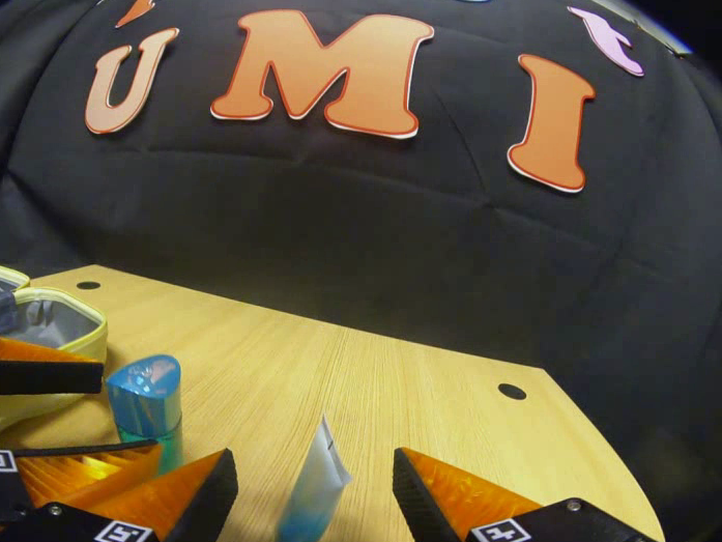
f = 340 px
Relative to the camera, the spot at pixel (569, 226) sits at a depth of 505 mm.
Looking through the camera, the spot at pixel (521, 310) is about 568 mm away.
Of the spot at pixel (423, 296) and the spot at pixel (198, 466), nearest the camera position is the spot at pixel (198, 466).
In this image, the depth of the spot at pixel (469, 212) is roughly 524 mm.
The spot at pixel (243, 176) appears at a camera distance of 539 mm.
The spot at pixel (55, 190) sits 565 mm from the camera.
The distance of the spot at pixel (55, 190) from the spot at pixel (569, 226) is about 1169 mm.
